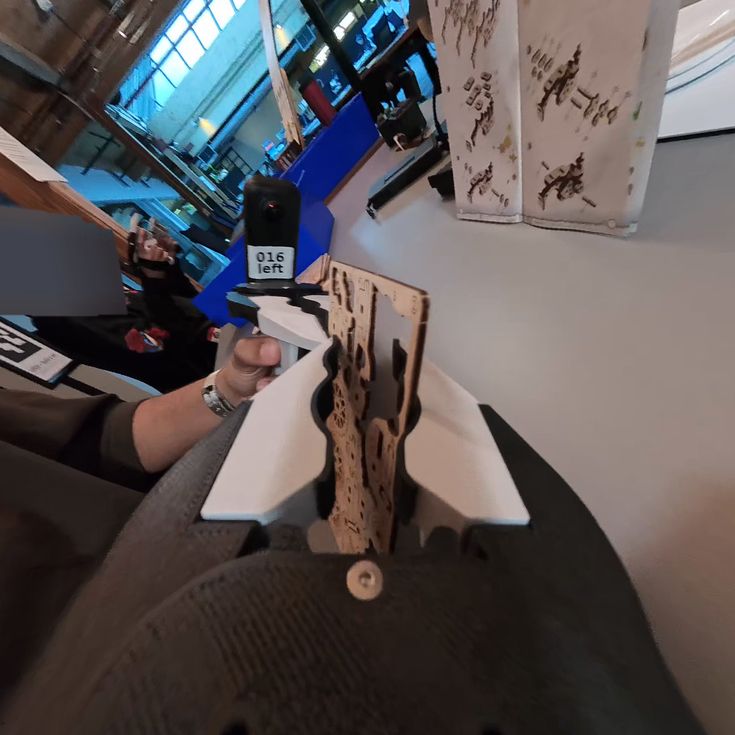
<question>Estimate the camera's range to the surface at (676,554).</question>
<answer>about 10.5 cm</answer>
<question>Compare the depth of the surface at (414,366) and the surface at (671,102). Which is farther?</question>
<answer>the surface at (671,102)</answer>
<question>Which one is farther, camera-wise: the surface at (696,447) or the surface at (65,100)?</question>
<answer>the surface at (65,100)</answer>
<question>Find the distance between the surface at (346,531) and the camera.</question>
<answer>about 16.2 cm</answer>
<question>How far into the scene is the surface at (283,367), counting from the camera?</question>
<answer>about 21.2 cm</answer>
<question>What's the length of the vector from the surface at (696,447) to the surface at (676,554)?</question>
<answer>about 4.0 cm</answer>
